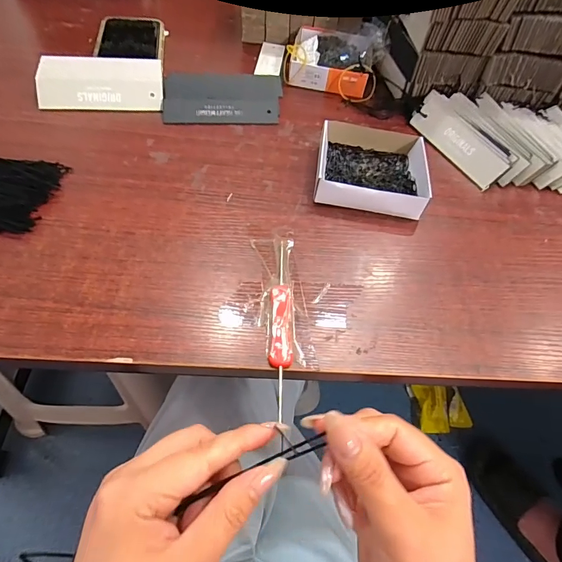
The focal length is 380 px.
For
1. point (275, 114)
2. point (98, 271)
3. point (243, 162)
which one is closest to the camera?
point (98, 271)

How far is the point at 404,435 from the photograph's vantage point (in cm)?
18.1

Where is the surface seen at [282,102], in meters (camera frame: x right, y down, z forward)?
(0.002, -0.217, 0.459)

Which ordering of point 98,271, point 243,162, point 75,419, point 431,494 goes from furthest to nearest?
point 75,419
point 243,162
point 98,271
point 431,494

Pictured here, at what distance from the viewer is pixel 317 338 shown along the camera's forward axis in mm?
274

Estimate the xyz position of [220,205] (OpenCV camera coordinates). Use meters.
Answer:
(-0.055, -0.069, 0.345)

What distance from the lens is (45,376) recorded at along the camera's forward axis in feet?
3.058

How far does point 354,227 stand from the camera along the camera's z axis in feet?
1.134

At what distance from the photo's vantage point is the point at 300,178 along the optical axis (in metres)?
0.376

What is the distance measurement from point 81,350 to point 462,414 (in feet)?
3.259

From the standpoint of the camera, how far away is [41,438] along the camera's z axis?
0.859m

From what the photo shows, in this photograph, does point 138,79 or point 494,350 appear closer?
point 494,350

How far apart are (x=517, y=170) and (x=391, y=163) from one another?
0.129m

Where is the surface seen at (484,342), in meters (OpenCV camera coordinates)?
(0.154, 0.047, 0.286)

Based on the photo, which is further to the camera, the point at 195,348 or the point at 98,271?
the point at 98,271

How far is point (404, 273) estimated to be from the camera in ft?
1.038

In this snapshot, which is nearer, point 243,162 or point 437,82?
point 243,162

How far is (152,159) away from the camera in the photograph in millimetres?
374

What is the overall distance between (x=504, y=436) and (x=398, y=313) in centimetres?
85.0

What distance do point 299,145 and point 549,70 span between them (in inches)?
12.05

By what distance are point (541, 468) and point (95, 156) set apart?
105.8 centimetres

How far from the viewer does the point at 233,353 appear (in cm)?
26.2

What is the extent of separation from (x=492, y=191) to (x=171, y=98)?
0.362 m
